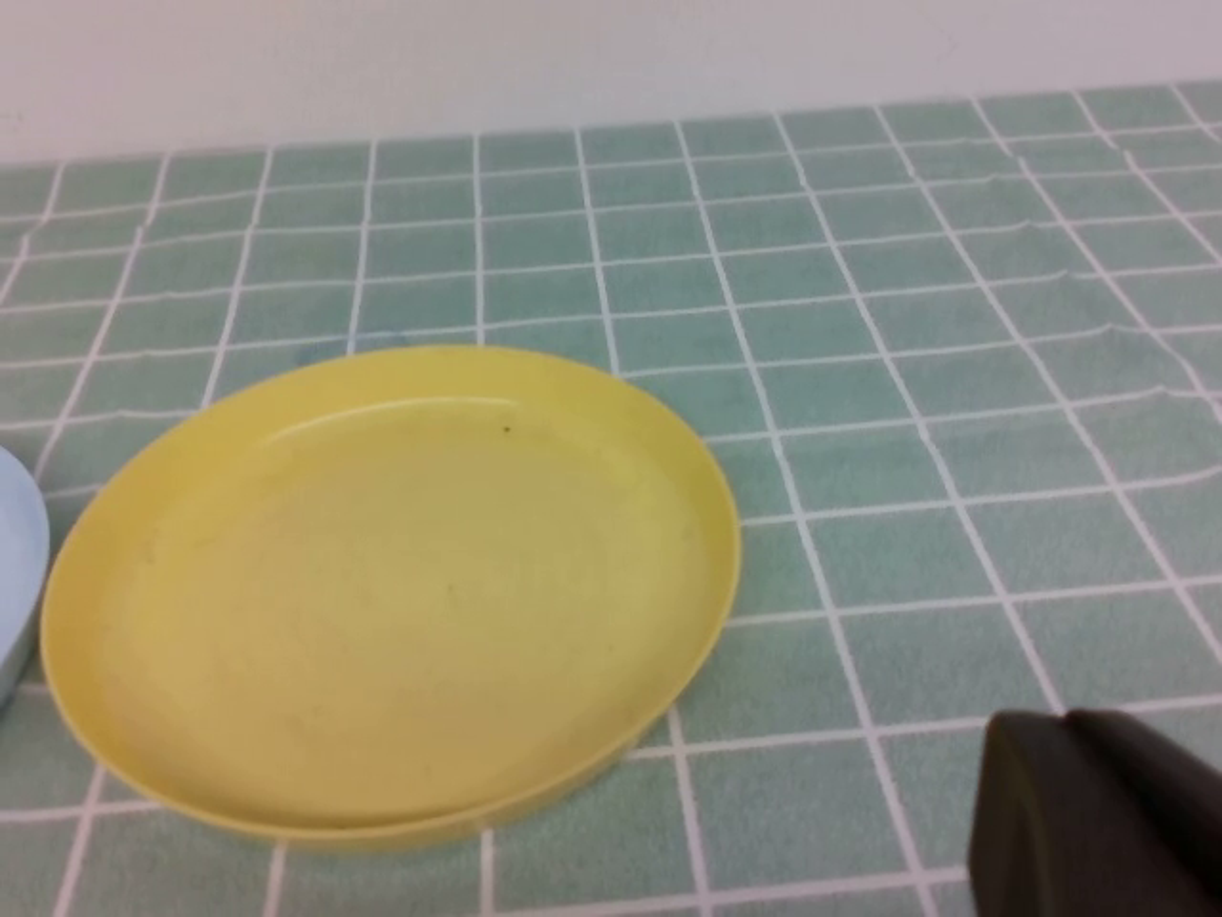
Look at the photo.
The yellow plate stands 2 centimeters high.
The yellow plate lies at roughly 33 centimeters from the camera.
